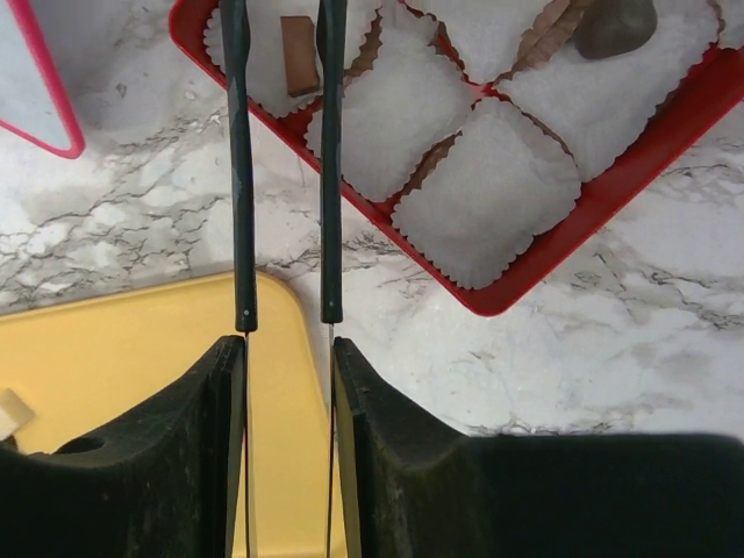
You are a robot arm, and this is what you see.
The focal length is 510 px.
**Question:** Which side of the gripper jaws is the tray at column 723, row 78 on in the image, right or left? Return JSON.
**Answer:** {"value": "right"}

**Question:** Given that the brown chocolate at column 295, row 23 won't move, must the tray at column 723, row 78 go left or right to reach it? Return JSON.
**Answer:** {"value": "left"}

